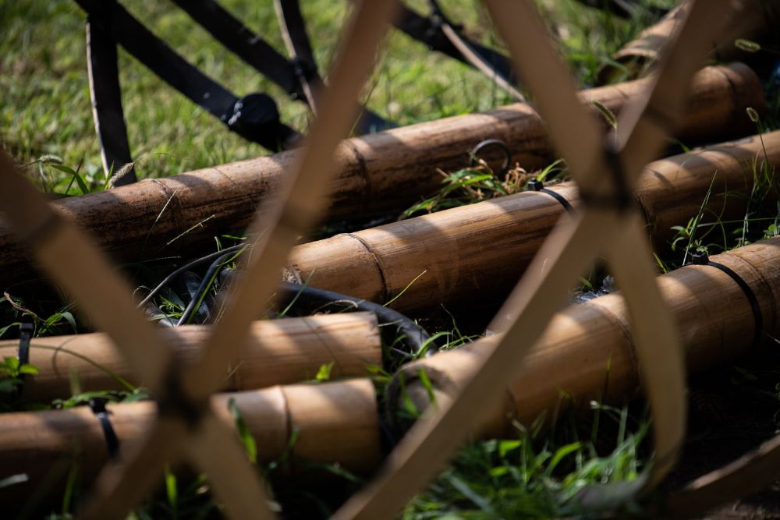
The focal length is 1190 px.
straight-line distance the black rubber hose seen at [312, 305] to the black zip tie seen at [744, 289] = 0.44 meters
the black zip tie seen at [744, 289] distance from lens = 1.21 meters
